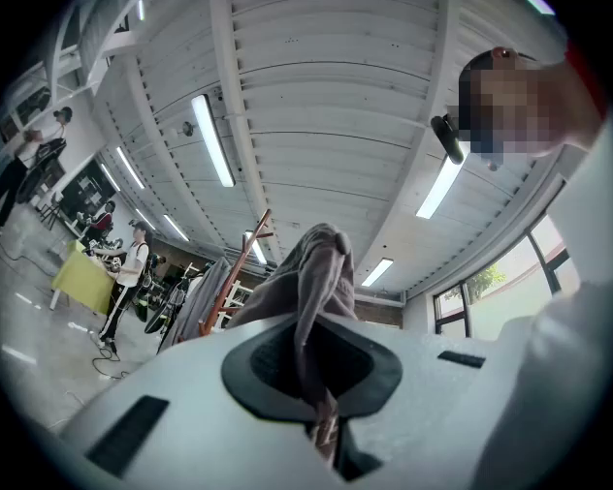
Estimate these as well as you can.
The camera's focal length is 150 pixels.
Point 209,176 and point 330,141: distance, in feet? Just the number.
7.0
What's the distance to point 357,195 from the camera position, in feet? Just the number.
5.9
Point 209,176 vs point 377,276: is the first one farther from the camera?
No
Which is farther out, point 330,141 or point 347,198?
point 347,198
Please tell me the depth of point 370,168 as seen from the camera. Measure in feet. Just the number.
4.8
